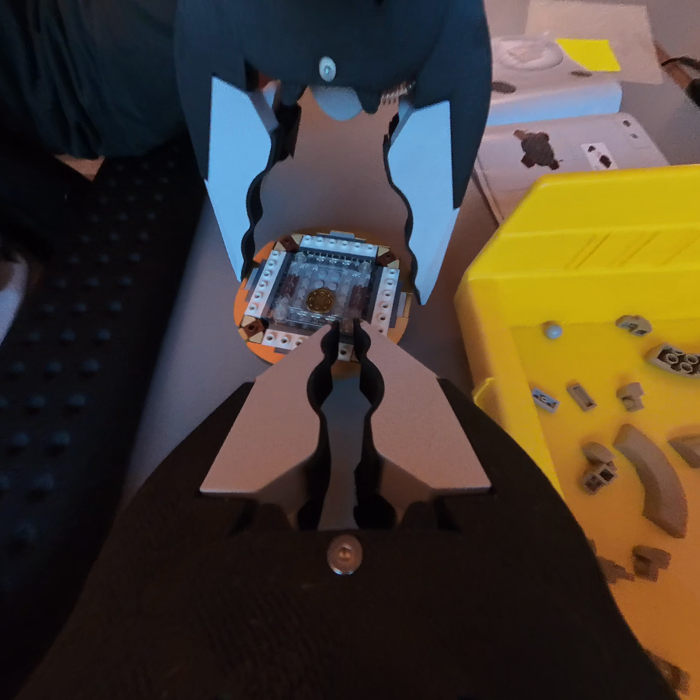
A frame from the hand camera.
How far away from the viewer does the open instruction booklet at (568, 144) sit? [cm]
It's about 28.2 cm away.
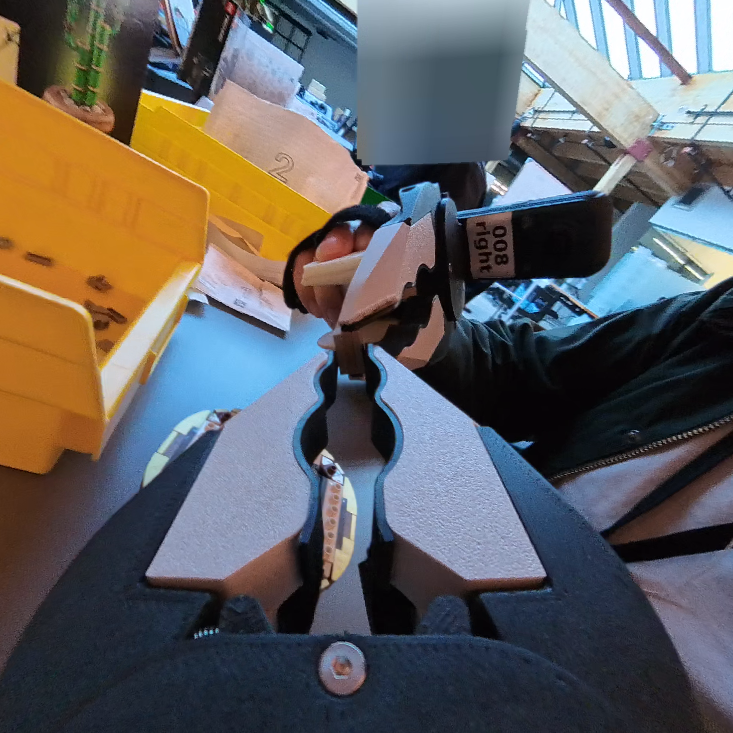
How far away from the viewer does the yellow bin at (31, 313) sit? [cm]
It's about 12.7 cm away.
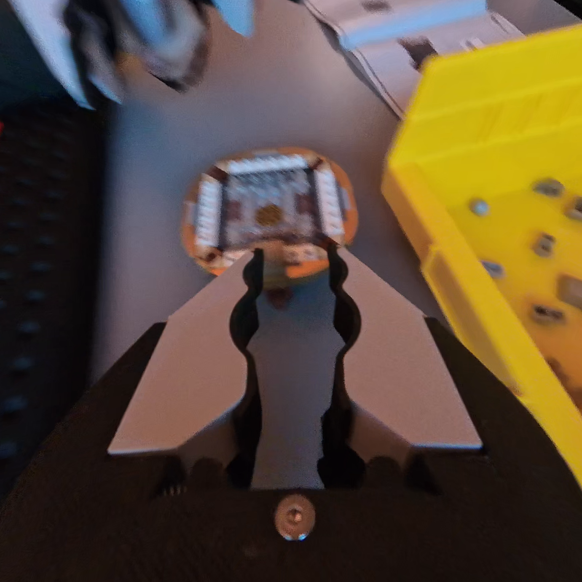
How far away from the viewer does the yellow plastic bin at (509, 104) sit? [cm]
It's about 18.0 cm away.
